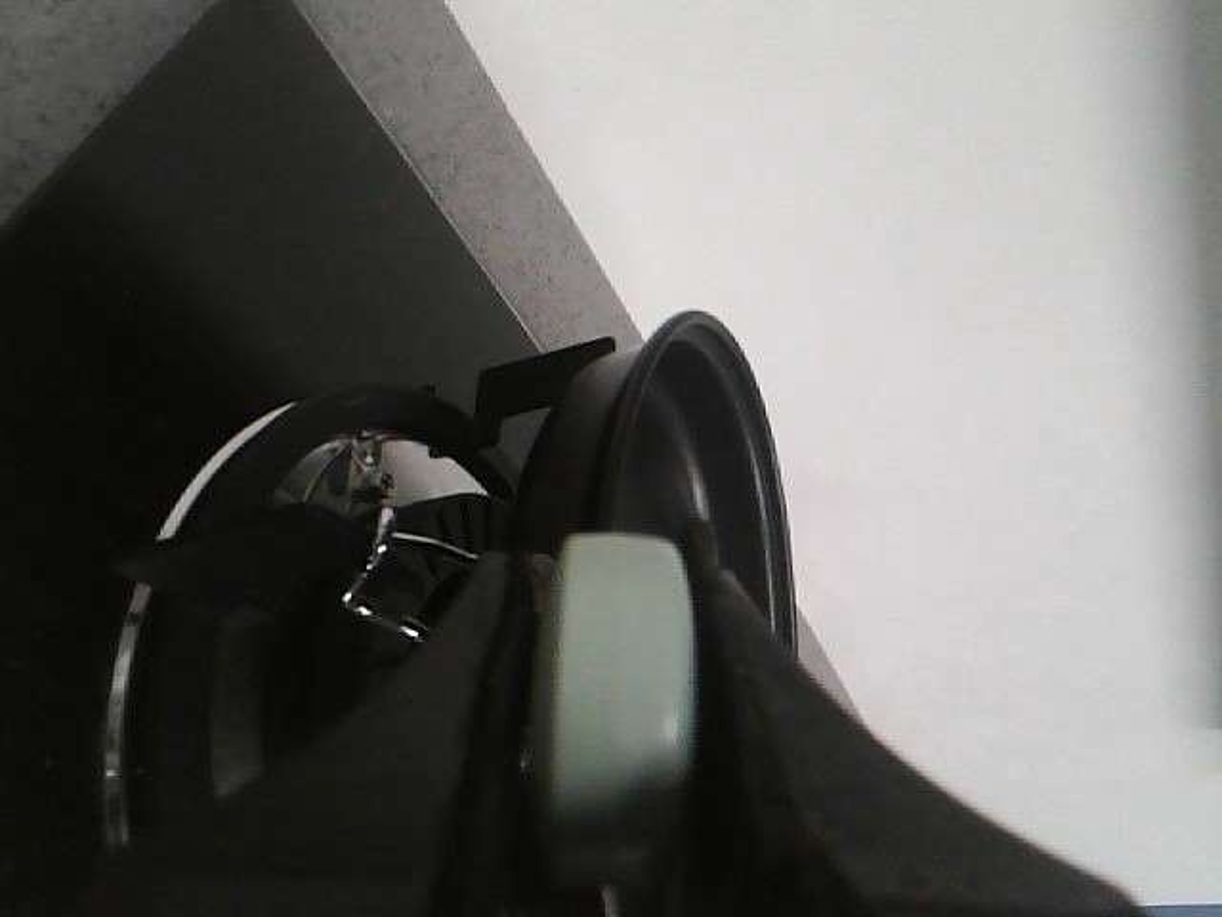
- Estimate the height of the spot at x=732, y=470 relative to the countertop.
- It's 3.3 inches up.
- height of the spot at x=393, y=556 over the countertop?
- Its height is 2.4 inches.
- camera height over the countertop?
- It's 6.9 inches up.
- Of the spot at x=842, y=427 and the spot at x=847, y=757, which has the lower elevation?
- The spot at x=842, y=427 is lower.
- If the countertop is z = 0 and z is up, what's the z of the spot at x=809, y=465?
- Its height is 1.6 inches.
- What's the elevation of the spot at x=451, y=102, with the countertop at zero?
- It's 0.0 inches up.
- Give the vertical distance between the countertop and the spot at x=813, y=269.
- It's 3.7 inches up.
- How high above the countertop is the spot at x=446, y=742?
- Its height is 5.0 inches.
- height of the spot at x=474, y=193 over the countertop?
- It's 0.0 inches up.
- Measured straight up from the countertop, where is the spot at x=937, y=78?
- It's 6.7 inches up.
